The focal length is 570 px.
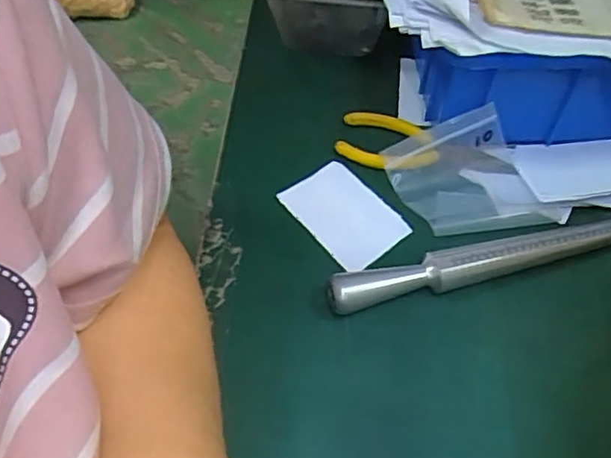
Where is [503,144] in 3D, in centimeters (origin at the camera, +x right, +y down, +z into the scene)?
(13.9, -5.9, 39.4)

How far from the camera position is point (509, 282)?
13.24 inches

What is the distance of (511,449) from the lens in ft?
0.941

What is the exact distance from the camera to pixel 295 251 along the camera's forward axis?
354 millimetres

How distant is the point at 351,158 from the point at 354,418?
0.181 m

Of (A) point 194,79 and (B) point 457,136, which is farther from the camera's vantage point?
(A) point 194,79

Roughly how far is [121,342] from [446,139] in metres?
0.239

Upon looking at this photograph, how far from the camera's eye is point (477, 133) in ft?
1.225

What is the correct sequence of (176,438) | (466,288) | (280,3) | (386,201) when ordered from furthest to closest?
(280,3) → (386,201) → (466,288) → (176,438)

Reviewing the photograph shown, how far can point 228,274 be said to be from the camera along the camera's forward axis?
0.342m

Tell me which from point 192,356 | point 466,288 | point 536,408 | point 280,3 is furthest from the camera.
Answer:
point 280,3

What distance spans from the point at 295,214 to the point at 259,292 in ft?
0.196

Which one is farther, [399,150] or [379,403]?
[399,150]

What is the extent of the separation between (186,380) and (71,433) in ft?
0.191

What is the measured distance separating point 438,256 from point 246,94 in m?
0.210

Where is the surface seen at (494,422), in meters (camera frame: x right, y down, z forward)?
(0.100, 0.102, 0.295)

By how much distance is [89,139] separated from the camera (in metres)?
0.212

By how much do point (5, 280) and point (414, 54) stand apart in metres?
0.365

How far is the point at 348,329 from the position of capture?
12.74 inches

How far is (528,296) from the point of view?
332 millimetres

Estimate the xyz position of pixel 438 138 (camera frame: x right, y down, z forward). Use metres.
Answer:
(0.089, -0.060, 0.377)

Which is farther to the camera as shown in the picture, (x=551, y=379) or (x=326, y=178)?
(x=326, y=178)

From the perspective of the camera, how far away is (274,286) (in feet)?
1.115
